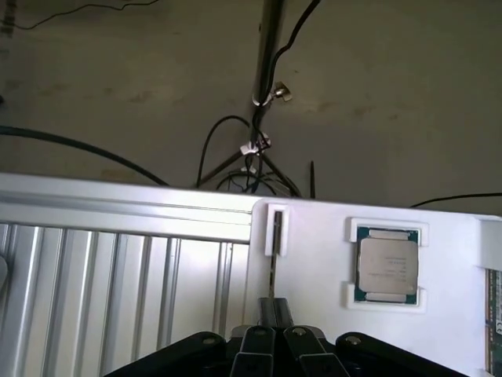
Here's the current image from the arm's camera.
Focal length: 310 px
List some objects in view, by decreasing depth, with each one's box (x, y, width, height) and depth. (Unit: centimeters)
- black tripod stand: [196, 0, 124, 196], 39.1 cm
- white plastic tray: [248, 199, 254, 177], 22.8 cm
- CPU processor: [355, 227, 64, 78], 21.7 cm

